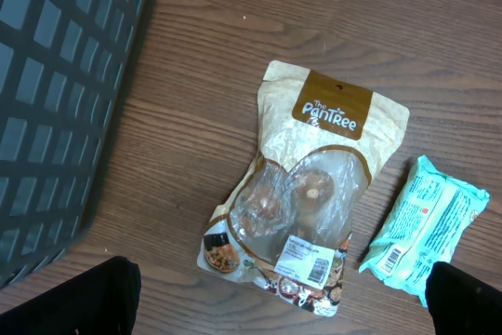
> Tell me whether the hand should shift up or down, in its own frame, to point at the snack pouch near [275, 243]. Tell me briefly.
Move the gripper down.
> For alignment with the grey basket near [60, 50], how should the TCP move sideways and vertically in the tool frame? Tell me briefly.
Slide 14.2 cm left and 5.5 cm up.
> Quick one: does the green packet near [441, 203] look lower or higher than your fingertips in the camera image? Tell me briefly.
The green packet near [441, 203] is higher in the camera image.
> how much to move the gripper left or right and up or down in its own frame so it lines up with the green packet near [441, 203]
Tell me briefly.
Shift 15.2 cm right and 8.2 cm down.
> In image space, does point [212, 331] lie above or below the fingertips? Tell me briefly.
In the frame, point [212, 331] is below the fingertips.
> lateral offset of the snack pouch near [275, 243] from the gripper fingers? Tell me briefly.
For the snack pouch near [275, 243]: 0.4 cm left.
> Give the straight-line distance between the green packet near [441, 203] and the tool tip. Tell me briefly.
Something like 24.2 cm.
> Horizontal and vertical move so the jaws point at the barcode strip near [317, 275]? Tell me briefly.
About 3.5 cm right and 13.8 cm down.
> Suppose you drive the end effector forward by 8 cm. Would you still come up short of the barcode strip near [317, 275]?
yes
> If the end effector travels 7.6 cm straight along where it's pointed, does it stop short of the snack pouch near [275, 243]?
yes
